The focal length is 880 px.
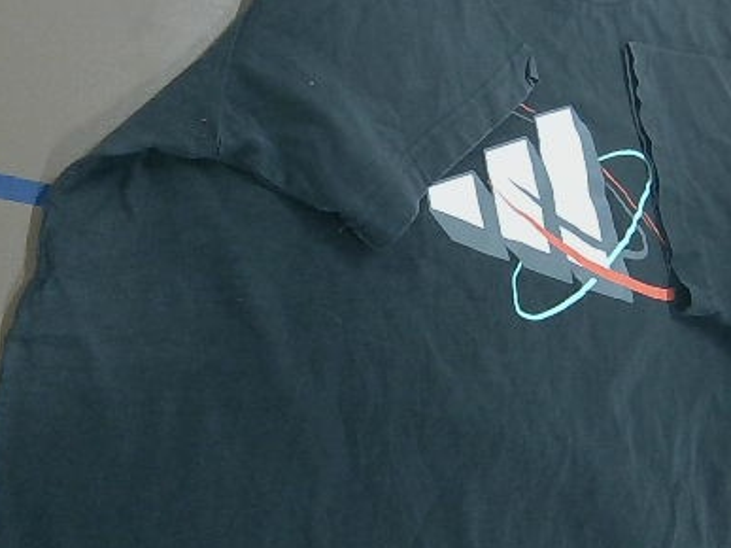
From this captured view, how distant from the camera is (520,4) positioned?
53.7cm

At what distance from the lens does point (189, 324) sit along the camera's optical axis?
387 mm

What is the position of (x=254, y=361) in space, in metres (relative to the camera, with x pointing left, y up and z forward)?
(0.050, -0.039, 0.401)

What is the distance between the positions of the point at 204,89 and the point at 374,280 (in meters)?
0.127

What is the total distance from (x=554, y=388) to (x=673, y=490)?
114 mm

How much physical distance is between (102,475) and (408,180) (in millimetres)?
205

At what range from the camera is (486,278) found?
1.605 feet

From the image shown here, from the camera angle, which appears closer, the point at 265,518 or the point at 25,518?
the point at 25,518

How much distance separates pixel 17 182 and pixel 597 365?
340mm

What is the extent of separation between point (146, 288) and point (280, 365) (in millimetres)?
72

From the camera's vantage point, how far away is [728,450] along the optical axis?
58.5 centimetres

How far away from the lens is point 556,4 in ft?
1.821

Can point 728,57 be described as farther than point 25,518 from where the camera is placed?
Yes

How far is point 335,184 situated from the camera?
427 mm

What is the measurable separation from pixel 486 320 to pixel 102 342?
211 millimetres

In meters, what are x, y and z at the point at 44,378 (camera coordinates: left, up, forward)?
(0.126, -0.041, 0.351)

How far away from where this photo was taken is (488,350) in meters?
0.481

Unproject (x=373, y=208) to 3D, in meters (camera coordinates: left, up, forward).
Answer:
(-0.004, 0.032, 0.432)

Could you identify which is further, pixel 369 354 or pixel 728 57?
pixel 728 57

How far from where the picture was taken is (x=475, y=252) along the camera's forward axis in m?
0.487

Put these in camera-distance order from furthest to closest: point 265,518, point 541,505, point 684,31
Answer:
point 684,31
point 541,505
point 265,518

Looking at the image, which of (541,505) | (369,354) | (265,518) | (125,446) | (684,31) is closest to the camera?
(125,446)

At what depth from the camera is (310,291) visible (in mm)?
424
